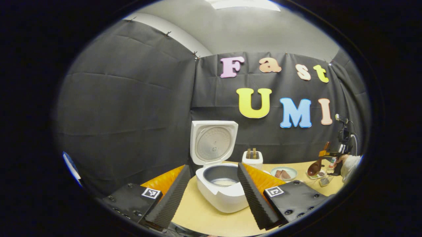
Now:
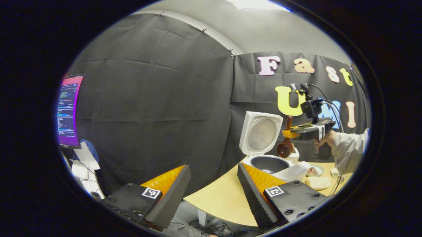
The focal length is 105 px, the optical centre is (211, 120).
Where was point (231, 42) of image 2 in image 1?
[199, 44]
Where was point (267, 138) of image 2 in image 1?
[222, 146]
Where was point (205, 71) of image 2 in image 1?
[161, 77]
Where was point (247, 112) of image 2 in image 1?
[193, 123]
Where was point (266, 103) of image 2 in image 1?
[227, 107]
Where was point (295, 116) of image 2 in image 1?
[259, 118]
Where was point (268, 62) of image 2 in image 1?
[231, 64]
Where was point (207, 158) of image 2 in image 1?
[171, 166]
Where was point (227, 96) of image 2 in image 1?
[188, 101]
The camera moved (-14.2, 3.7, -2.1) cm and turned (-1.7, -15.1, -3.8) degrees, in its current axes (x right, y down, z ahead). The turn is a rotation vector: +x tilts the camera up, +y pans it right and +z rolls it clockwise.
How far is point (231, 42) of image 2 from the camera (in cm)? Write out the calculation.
In image 1: (199, 44)
Lens distortion: too large to triangulate
Depth by eye ≈ 223.7 cm
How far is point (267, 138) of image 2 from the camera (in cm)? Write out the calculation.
In image 1: (222, 146)
Lens distortion: too large to triangulate
Depth by eye ≈ 56.9 cm
